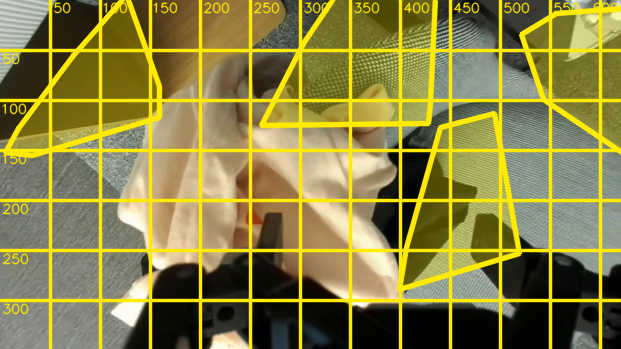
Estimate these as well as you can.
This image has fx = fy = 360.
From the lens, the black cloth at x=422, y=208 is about 398mm away.
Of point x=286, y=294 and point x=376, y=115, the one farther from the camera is point x=376, y=115.
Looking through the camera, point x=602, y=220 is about 490mm away.
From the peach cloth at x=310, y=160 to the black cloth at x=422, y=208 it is 247mm.
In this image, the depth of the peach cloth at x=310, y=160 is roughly 189mm.
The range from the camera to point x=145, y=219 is 202mm.
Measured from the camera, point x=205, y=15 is 1076mm away.
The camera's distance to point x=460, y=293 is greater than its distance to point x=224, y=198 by 356mm.
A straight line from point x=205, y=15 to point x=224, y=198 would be 1061mm long.
